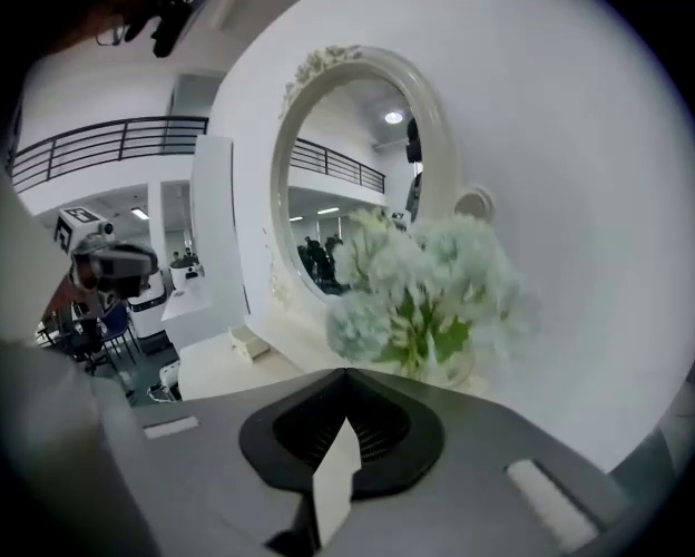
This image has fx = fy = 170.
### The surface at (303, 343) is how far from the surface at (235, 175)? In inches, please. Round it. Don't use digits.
Forty-two inches

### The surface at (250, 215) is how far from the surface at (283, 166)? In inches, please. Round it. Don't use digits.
Fourteen inches

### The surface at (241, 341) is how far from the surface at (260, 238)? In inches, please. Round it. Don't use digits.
Sixteen inches

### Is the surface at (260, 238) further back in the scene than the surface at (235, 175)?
Nope

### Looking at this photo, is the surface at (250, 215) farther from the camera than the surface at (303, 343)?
Yep

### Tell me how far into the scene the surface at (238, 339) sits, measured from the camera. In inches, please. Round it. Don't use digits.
Nineteen inches

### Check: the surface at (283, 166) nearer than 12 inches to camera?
Nope

